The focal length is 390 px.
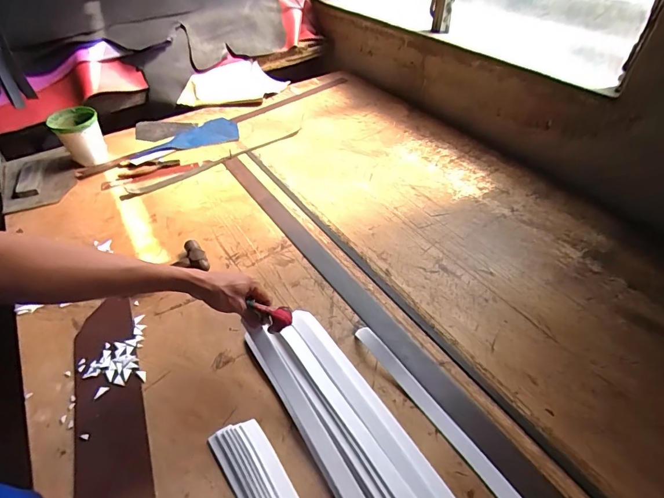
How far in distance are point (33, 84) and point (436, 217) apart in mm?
1305

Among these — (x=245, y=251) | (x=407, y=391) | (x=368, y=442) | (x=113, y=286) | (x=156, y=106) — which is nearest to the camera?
(x=113, y=286)

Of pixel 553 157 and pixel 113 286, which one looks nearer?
pixel 113 286

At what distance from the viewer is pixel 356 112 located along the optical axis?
1.295 metres

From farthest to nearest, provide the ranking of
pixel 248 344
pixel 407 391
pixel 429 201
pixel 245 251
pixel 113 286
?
pixel 429 201, pixel 245 251, pixel 248 344, pixel 407 391, pixel 113 286

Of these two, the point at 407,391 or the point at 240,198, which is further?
the point at 240,198

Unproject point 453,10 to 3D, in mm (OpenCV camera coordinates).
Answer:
(346, -682, 1100)

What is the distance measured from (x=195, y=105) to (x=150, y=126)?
0.625 feet

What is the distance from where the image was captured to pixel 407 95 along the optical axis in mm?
1302

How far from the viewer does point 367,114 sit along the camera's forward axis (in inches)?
49.69

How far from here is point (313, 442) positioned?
0.555 m

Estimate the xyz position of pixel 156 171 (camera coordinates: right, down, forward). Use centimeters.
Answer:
(-49.8, -22.1, 109.4)

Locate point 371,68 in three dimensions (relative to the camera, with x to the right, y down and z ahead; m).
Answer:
(0.151, -0.699, 1.492)

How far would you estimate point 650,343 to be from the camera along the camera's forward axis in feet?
2.164

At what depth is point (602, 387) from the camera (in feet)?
1.985

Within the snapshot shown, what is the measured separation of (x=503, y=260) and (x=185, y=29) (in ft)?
4.357

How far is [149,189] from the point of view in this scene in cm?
103.4

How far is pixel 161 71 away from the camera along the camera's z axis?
1339 mm

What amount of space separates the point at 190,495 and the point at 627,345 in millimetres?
726

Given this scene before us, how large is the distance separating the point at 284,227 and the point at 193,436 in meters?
0.485

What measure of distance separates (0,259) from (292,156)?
2.763 feet

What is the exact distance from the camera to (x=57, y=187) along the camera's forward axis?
1.063 m

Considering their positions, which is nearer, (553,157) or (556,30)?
(556,30)
